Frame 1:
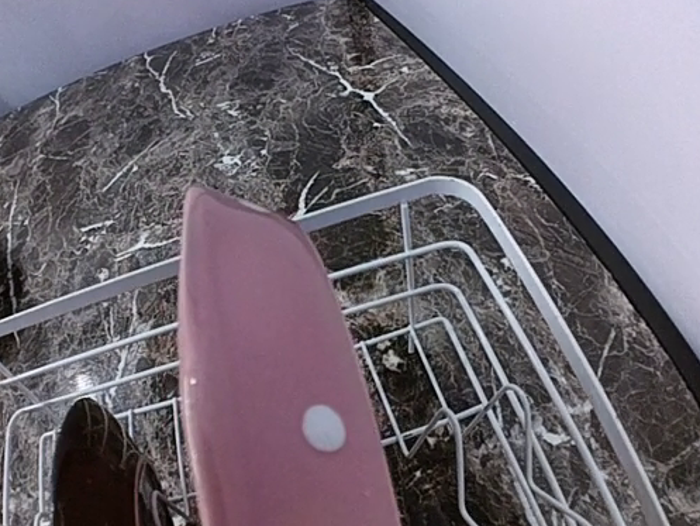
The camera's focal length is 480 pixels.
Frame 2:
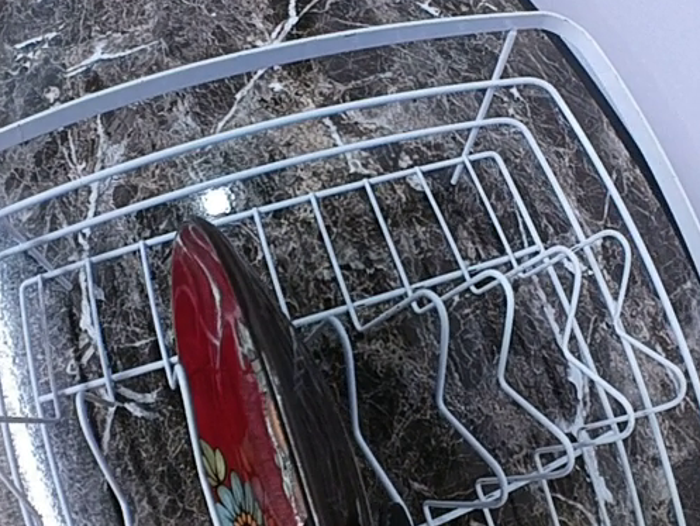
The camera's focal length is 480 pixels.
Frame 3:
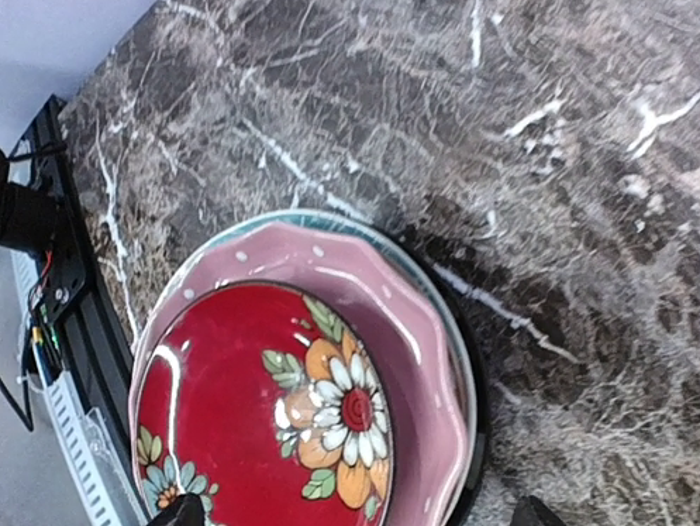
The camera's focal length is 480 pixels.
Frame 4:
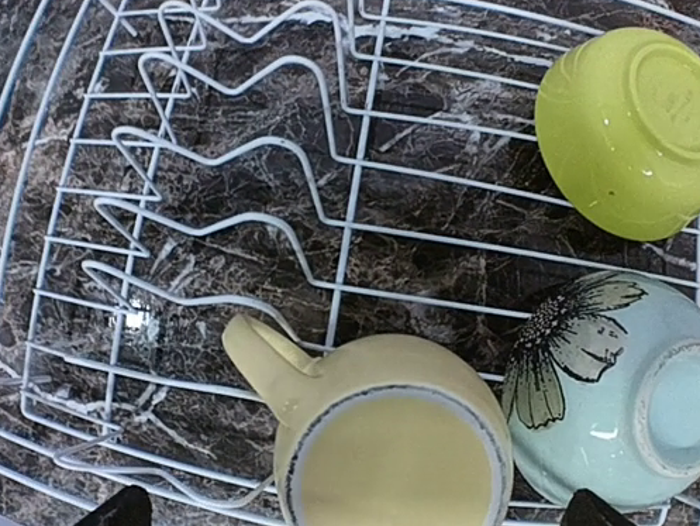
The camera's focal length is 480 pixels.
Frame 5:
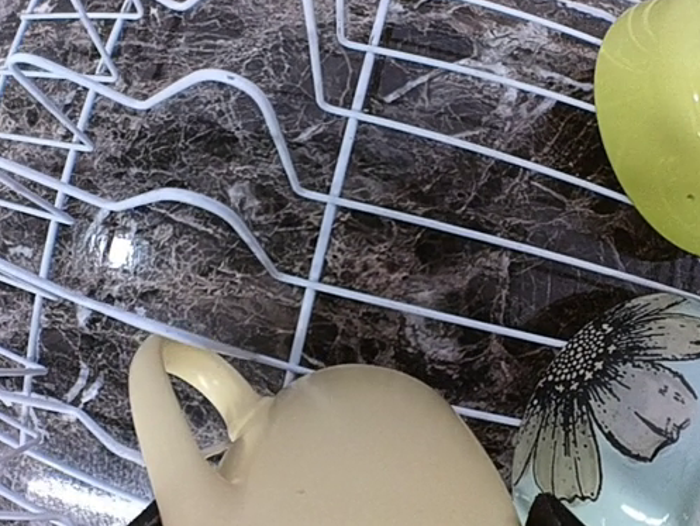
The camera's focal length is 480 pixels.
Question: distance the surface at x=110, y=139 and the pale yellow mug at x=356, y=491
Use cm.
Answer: 18.8

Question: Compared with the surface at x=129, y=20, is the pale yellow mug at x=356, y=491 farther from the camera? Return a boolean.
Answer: False

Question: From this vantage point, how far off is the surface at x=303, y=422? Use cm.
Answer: 9.2

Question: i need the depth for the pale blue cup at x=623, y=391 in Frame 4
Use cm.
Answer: 15.3

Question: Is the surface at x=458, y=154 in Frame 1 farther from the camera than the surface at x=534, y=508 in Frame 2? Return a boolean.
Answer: True

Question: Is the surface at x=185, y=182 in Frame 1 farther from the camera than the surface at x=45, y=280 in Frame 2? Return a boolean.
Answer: True

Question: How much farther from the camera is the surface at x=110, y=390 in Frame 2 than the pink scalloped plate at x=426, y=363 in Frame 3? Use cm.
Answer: 3.9

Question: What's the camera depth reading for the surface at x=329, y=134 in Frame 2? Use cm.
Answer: 28.5

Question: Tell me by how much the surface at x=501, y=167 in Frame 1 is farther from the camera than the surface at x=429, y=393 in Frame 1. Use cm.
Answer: 11.9

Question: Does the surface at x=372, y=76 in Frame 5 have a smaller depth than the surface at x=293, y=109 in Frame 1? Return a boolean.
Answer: True

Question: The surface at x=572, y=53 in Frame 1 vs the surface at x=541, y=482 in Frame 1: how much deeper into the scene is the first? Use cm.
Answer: 9.3

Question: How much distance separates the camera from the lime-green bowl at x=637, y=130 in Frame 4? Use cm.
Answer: 17.7

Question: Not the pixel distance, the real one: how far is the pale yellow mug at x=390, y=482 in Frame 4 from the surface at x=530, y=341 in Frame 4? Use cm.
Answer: 11.5

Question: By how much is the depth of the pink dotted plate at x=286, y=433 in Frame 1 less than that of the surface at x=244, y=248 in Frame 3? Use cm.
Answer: 18.5

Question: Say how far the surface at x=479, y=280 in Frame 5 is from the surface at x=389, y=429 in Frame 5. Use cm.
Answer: 10.9

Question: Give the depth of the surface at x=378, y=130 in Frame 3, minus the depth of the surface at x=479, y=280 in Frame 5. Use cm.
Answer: 11.2

